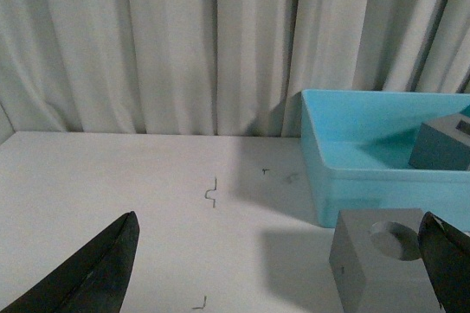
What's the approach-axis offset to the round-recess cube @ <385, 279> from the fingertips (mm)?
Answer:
119 mm from the fingertips.
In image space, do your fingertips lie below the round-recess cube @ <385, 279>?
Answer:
No.
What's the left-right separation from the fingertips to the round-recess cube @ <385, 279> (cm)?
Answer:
Just about 11.6 cm to the right.
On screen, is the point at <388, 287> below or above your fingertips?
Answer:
In the image, the point at <388, 287> is below the fingertips.
